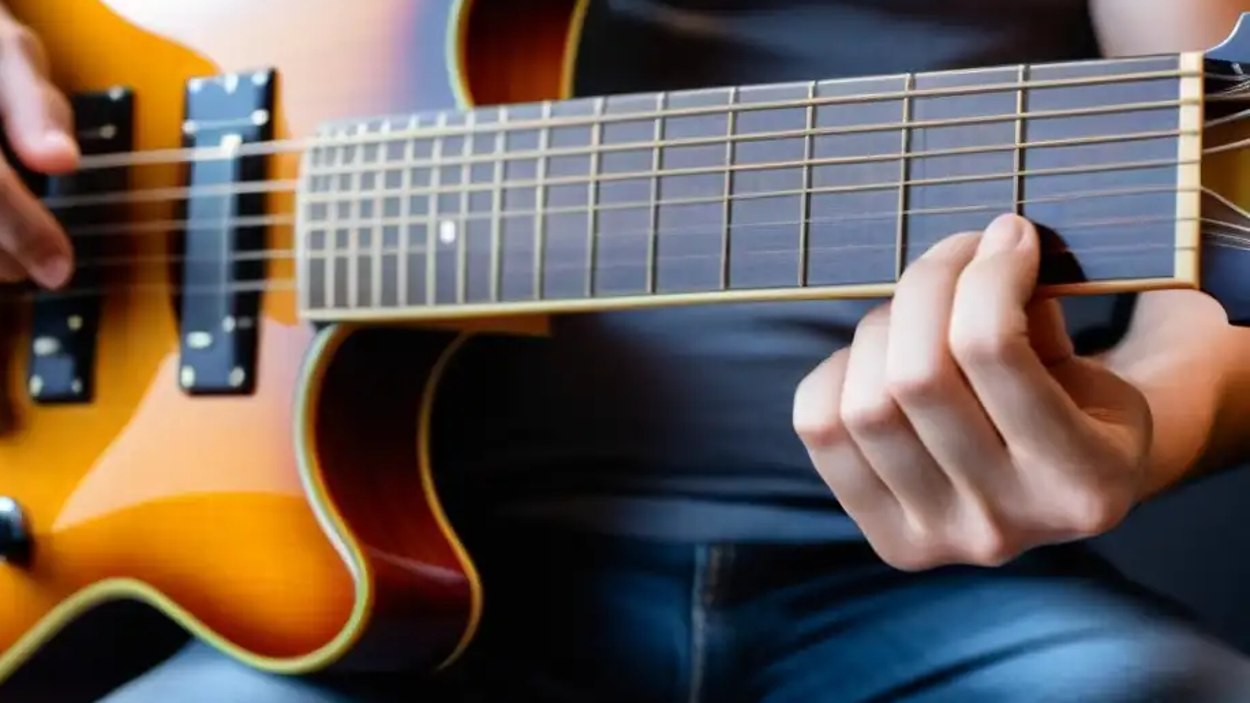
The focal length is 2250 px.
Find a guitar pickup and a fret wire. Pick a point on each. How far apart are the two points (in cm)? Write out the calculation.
Guitar pickup: at (223, 230), depth ≈ 65.8 cm
Fret wire: at (805, 183), depth ≈ 54.7 cm
Difference in the image plane ≈ 15.8 cm
Depth difference = 65.8 - 54.7 = 11.1 cm
Distance = √(difference in the image plane² + depth difference²) = √(15.8² + 11.1²) = 19.3 cm
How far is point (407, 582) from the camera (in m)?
0.622
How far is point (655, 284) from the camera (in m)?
0.570
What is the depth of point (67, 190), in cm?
69.0
